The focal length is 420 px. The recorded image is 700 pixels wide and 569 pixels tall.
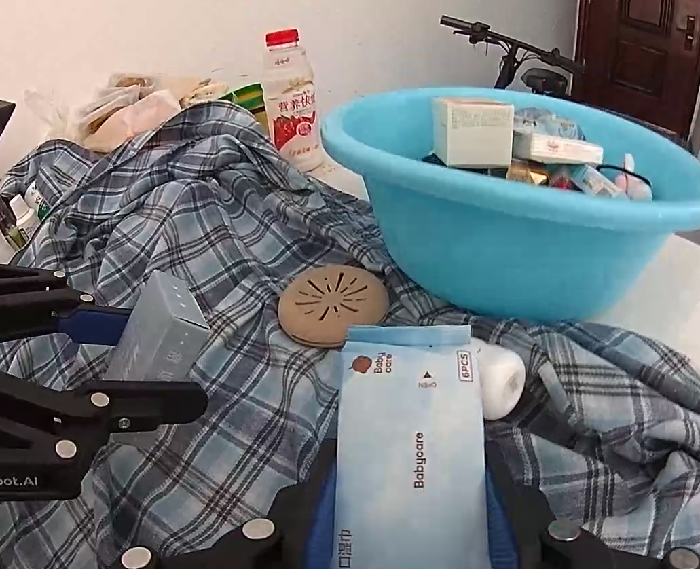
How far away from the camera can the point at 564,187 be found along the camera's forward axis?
12.85 inches

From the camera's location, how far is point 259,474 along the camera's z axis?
21.9cm

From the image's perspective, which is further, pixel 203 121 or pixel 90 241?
pixel 203 121

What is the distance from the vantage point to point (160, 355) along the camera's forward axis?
0.148m

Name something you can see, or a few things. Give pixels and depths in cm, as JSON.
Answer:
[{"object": "tan round disc", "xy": [333, 305], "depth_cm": 30.2}, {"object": "light blue Babycare wipes pack", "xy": [411, 473], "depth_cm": 9.5}, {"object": "red-capped milk bottle", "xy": [291, 101], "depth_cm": 47.2}, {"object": "white bottle", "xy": [502, 378], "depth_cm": 19.4}, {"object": "blue basin", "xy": [516, 241], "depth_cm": 20.9}]

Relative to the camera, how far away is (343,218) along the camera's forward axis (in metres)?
0.378

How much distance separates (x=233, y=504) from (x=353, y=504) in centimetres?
14.6

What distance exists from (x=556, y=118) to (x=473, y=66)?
5.634 ft

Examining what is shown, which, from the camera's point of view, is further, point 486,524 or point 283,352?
point 283,352

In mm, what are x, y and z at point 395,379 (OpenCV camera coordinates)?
(12, 26, 112)

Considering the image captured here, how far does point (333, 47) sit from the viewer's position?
1.087 meters

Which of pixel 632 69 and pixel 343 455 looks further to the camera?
pixel 632 69

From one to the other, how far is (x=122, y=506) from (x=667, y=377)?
34.1cm

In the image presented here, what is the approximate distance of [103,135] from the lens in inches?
22.83

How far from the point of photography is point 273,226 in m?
0.386

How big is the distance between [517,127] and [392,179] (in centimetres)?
22.5

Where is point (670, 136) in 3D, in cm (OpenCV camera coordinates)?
(279.1, -148.7, 278.4)

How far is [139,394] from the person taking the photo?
0.444 ft
